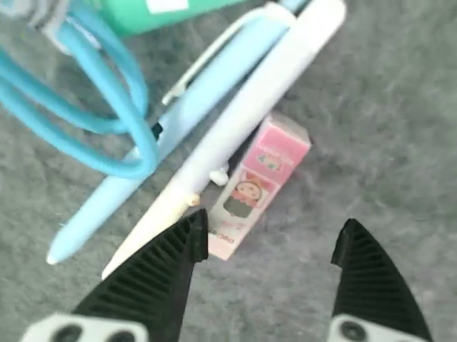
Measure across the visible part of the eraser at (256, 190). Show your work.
Actual span ≈ 1.9 cm
Edges: (232, 173), (271, 200)
Apparent span = √((271 − 232)² + (200 − 173)²) = 47 px
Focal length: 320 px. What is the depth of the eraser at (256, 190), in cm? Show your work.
Distance from the camera = focal length × actual span ÷ apparent span = 320 × 1.9 ÷ 47 = 12.9 cm
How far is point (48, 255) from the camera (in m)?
0.144
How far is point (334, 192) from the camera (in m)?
0.132
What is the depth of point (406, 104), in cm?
11.7
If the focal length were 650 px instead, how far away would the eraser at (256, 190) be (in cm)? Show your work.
Distance from the camera = focal length × actual span ÷ apparent span = 650 × 1.9 ÷ 47 = 26.3 cm
